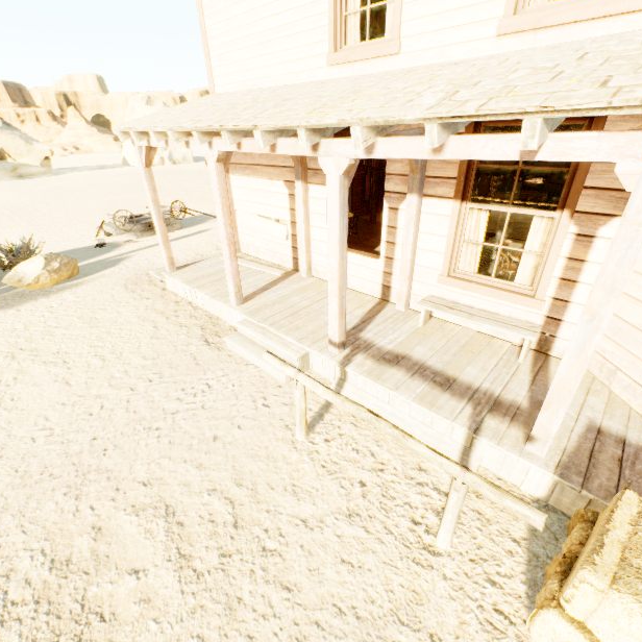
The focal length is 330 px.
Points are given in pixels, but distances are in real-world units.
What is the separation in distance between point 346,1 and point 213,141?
113 inches

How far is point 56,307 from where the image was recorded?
288 inches

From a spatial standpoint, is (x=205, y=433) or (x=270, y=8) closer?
(x=205, y=433)

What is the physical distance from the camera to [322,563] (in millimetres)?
2865

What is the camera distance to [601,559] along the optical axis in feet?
6.85

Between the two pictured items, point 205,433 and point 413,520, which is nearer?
point 413,520

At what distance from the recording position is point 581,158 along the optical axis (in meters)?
2.23

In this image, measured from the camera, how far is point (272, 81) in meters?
6.18

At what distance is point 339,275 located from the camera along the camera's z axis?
4192 mm

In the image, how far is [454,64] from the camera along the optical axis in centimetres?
393

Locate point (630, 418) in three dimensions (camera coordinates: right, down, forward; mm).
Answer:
(3389, 1072, 3645)

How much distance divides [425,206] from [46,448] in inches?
236

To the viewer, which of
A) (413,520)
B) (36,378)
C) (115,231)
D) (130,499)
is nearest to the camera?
(413,520)

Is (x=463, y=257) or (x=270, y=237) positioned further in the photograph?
(x=270, y=237)

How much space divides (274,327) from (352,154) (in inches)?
118

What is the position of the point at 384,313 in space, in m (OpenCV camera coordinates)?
(1.11, -0.13, 5.87)

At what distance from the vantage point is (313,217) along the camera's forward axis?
676 cm

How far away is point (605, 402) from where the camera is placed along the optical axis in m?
3.86

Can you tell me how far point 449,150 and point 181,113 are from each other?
5.09 metres

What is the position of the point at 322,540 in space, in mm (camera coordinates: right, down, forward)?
(14, 2012, 3028)

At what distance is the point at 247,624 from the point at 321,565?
2.26 feet

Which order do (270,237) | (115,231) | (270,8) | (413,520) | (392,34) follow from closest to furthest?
(413,520)
(392,34)
(270,8)
(270,237)
(115,231)

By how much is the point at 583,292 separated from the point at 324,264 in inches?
173
